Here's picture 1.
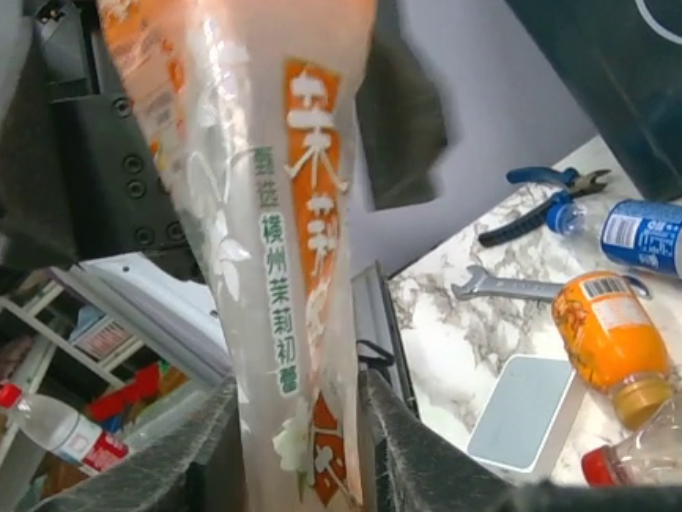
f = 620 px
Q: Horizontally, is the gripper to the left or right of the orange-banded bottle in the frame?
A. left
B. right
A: A.
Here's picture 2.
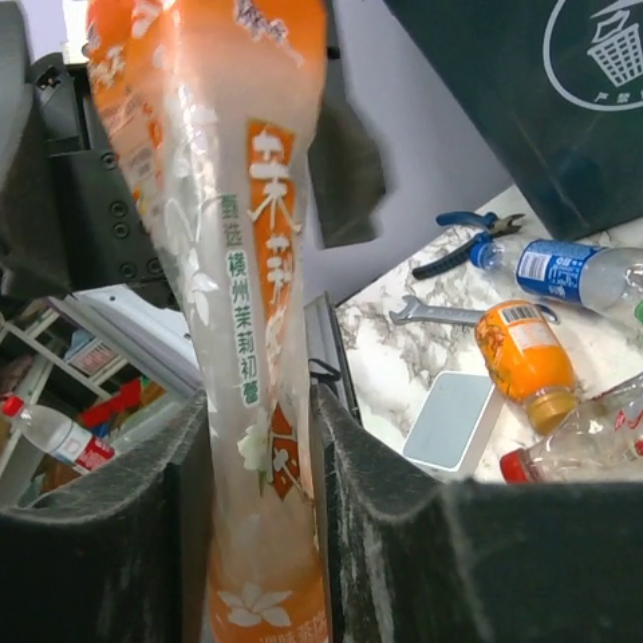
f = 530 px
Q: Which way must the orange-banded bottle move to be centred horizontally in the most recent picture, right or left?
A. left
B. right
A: A.
